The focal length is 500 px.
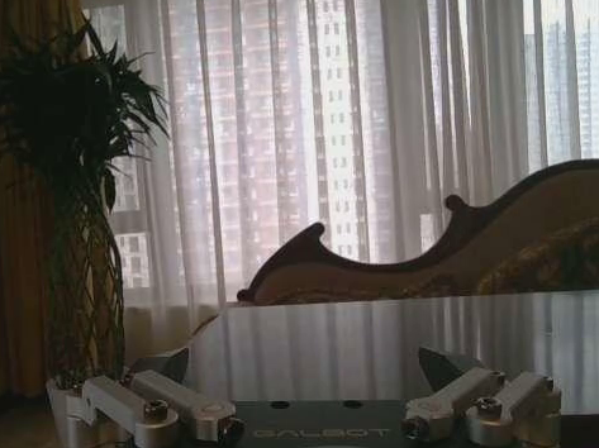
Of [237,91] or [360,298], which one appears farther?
[237,91]

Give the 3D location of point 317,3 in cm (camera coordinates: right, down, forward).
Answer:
(8.8, -113.3, 259.7)

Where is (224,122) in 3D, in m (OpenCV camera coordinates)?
(-0.394, -0.534, 2.625)

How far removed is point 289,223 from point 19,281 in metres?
1.43

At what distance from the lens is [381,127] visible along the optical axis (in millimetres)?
2607

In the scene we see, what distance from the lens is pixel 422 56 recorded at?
2.59m

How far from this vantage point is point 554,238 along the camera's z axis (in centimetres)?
179.1

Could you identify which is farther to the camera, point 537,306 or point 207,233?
point 207,233

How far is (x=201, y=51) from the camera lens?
2611 millimetres

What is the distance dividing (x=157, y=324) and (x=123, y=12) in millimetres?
1684

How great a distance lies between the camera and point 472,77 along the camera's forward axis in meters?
2.61

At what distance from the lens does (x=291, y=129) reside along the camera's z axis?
261.7cm

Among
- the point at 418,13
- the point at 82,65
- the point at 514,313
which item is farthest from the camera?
the point at 418,13

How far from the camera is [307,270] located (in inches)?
79.20

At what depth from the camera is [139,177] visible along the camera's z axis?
267.4 centimetres

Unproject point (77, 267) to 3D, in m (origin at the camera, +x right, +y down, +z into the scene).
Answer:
(-0.856, 0.168, 1.881)

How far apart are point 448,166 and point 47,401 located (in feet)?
8.06

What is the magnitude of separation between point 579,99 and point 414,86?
32.83 inches

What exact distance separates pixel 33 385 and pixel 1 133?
4.295ft

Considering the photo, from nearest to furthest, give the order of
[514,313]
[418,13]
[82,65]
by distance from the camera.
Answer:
[514,313] < [82,65] < [418,13]

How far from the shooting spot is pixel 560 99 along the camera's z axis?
2.60m

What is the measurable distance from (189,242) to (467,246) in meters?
1.41
